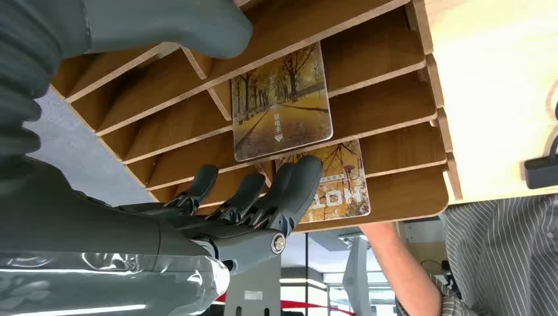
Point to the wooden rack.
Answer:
[368, 79]

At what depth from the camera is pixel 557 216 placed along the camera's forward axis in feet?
1.549
